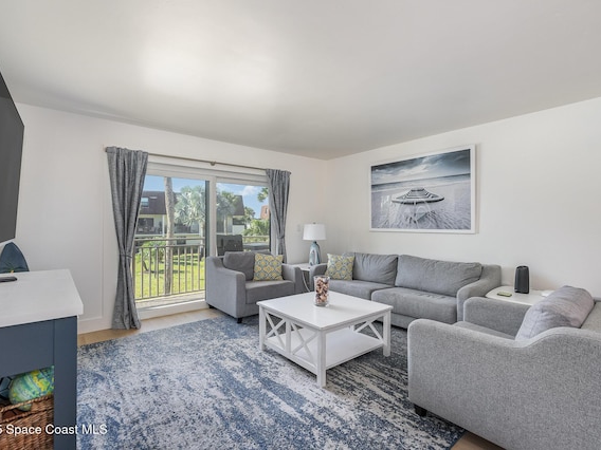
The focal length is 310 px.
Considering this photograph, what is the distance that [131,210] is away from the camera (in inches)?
143

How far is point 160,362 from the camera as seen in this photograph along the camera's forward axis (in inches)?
104

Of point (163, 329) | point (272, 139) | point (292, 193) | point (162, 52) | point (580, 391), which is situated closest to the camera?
point (580, 391)

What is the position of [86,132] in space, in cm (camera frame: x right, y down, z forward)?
(-235, -102, 339)

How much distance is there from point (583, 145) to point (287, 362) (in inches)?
135

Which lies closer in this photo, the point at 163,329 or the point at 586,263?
the point at 586,263

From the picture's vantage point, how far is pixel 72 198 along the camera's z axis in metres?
3.32

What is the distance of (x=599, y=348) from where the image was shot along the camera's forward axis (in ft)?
4.12

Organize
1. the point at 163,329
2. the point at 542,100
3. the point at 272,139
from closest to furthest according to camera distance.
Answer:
the point at 542,100, the point at 163,329, the point at 272,139

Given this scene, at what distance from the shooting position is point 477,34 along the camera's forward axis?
1.87 m

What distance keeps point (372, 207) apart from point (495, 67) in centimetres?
269

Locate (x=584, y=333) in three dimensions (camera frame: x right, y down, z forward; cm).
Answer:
(123, 47, 133)

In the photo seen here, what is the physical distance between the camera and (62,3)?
1657mm

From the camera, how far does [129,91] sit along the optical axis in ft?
8.93

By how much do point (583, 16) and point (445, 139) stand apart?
224 cm

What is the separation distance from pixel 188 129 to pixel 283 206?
6.07 feet

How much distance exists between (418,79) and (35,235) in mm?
3891

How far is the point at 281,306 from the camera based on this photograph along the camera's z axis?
2811mm

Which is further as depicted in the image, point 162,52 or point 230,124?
point 230,124

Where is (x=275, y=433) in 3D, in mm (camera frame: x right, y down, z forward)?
(-142, 1198, 1768)

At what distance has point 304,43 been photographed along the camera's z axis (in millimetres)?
1980

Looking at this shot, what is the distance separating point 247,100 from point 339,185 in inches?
110

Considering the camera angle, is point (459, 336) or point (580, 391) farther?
point (459, 336)
